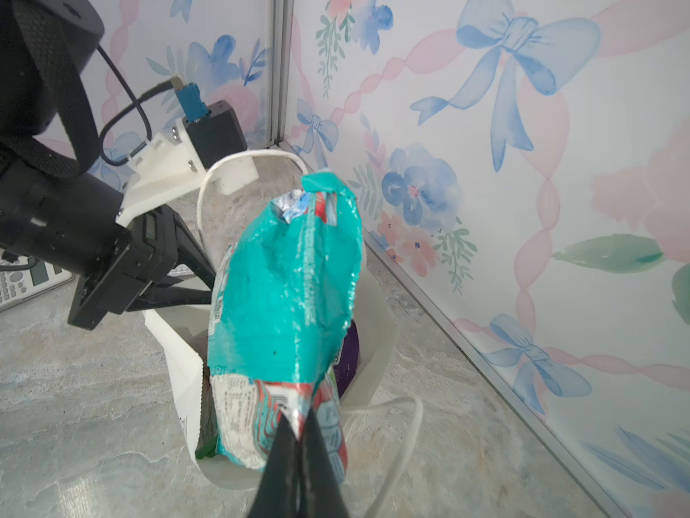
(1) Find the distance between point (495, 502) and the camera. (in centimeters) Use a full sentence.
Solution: Point (495, 502) lies at roughly 45.6 centimeters from the camera.
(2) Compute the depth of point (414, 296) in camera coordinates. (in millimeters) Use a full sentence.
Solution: In this image, the depth of point (414, 296) is roughly 612 millimeters.
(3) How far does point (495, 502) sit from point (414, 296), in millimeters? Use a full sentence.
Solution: Measured in 3D, the distance from point (414, 296) to point (495, 502) is 310 millimeters.
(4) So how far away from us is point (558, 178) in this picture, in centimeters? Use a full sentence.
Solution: The camera sees point (558, 178) at a depth of 38.5 centimeters.
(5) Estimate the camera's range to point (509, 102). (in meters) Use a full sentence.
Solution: Point (509, 102) has a depth from the camera of 0.384 meters.
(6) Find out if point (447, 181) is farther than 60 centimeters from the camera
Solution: No
